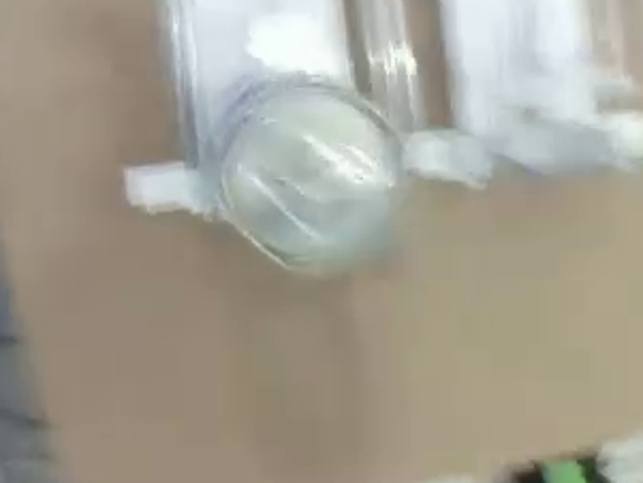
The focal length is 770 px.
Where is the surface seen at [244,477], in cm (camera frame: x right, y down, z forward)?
(-3.9, 12.0, 37.8)

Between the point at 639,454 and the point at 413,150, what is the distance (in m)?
0.368

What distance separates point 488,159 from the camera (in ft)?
1.123

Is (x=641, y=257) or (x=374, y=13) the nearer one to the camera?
(x=374, y=13)

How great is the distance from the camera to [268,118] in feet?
0.662

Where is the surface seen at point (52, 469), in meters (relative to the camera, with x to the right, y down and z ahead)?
(-0.498, 0.418, 1.327)

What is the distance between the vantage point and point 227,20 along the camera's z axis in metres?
0.321

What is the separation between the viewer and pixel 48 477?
52.37 inches

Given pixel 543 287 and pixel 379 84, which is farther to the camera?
pixel 543 287

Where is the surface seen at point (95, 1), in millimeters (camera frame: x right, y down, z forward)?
(-98, -106, 319)

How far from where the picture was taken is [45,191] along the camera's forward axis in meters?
0.335

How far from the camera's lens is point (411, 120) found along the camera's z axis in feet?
1.128

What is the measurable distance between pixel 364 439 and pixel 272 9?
21.1cm

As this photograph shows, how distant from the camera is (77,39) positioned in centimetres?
32.2

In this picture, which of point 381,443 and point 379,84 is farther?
point 381,443

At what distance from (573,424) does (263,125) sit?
0.273m

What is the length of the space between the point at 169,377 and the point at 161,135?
0.115 meters

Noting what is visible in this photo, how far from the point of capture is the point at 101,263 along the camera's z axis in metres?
0.346

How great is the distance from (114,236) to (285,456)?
138 millimetres

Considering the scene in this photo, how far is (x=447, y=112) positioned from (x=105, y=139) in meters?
0.154

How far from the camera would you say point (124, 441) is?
36.7 cm
